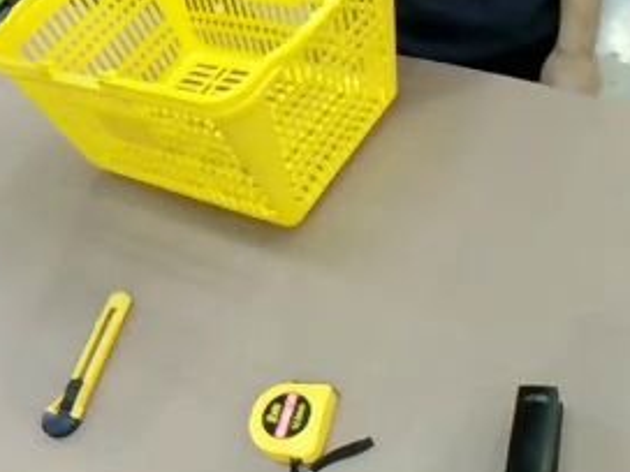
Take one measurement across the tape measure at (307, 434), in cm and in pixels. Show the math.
True span ≈ 7.3 cm
Edges: (274, 387), (329, 464)
Span in pixels = √((329 - 274)² + (464 - 387)²) = 95 px
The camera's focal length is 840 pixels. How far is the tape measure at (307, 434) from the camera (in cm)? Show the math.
Distance from the camera = focal length × true span / span in pixels = 840 × 7.3 / 95 = 64.5 cm
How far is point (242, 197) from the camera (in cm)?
70.8
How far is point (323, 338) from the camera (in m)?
0.668
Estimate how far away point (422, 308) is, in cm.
66.7
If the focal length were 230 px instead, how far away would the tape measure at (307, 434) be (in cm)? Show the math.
Distance from the camera = focal length × true span / span in pixels = 230 × 7.3 / 95 = 17.7 cm
